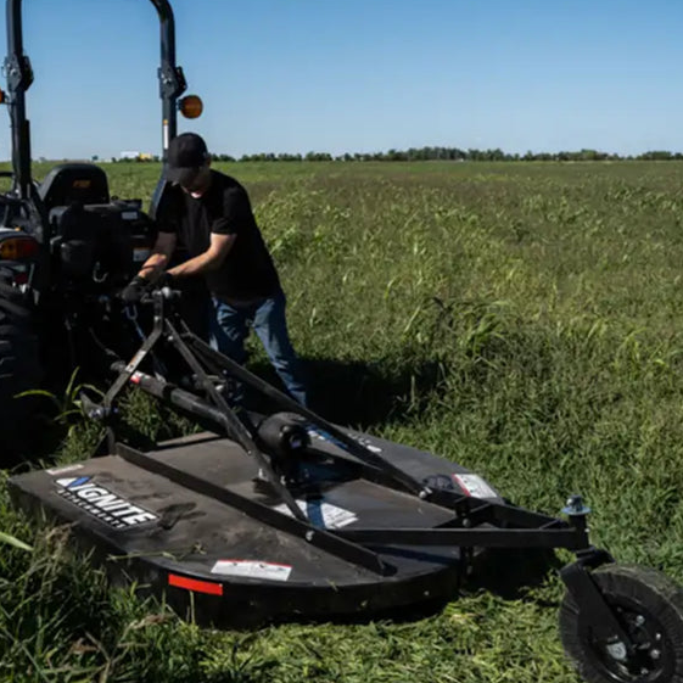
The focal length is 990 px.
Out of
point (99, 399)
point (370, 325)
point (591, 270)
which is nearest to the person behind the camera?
point (99, 399)

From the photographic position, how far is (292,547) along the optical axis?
3.47 metres

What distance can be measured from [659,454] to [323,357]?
8.03 ft

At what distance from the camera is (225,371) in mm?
4659

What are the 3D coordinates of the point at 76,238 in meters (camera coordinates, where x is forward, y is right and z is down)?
(4.86, -1.31, -0.51)

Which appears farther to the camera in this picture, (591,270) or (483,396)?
(591,270)

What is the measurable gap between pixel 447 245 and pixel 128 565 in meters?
8.26

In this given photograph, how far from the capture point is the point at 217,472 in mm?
4204

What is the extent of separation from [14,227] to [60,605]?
292 centimetres

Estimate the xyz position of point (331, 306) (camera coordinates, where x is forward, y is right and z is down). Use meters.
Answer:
(7.59, -0.07, -0.27)

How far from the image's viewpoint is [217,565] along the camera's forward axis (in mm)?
3336

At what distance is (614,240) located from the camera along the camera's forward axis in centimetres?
1265

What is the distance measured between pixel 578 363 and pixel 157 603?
331 centimetres

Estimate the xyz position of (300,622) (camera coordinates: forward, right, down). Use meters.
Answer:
(3.39, -0.14, 0.96)

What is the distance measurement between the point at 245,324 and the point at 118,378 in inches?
42.1

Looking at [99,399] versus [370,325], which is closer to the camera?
[99,399]

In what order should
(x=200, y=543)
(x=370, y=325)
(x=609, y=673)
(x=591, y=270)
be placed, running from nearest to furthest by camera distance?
(x=609, y=673) < (x=200, y=543) < (x=370, y=325) < (x=591, y=270)

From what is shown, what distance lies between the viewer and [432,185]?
23088 millimetres

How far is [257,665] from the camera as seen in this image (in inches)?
121

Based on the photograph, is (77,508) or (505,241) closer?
(77,508)

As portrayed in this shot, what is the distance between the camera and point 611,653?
9.70 feet

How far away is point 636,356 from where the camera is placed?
6.10 metres

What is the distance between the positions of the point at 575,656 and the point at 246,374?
161 cm
